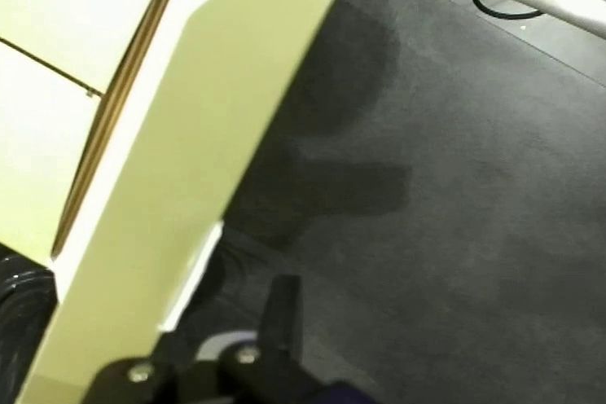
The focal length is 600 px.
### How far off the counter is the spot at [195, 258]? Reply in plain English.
Its height is 249 mm.

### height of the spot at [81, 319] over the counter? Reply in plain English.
Its height is 258 mm.

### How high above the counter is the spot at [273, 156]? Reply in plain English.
Its height is 0 mm.

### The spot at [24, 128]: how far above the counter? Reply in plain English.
It's 154 mm up.

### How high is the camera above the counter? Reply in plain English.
The camera is at 381 mm.

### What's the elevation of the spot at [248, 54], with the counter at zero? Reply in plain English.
It's 254 mm up.

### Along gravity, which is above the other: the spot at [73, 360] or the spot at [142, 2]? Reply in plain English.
It's the spot at [73, 360].

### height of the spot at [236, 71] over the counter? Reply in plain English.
It's 255 mm up.

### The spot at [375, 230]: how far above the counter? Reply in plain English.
It's 0 mm up.

